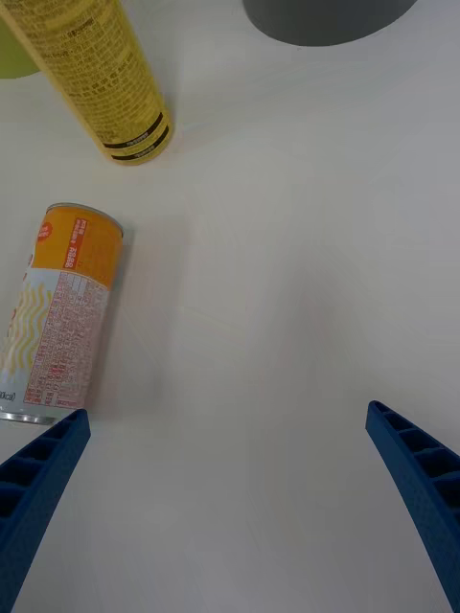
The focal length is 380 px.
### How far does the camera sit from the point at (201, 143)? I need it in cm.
It's 29.7 cm away.

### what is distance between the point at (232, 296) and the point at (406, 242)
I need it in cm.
Around 11.7 cm.

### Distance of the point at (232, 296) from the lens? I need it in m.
It's roughly 0.250 m from the lens.

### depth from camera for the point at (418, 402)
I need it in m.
Roughly 0.207 m from the viewpoint.

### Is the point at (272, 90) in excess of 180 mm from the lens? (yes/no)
yes

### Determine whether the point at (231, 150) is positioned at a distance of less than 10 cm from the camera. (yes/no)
no

